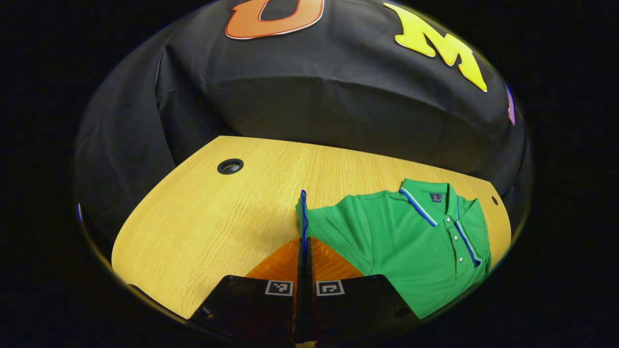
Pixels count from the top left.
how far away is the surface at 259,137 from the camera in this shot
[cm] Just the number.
37.1
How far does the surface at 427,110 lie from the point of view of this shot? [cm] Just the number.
23.6
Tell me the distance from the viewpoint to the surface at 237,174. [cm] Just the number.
26.2
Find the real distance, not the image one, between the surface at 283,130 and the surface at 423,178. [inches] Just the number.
13.8
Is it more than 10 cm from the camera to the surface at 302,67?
yes
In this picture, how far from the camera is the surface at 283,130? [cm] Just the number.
34.7
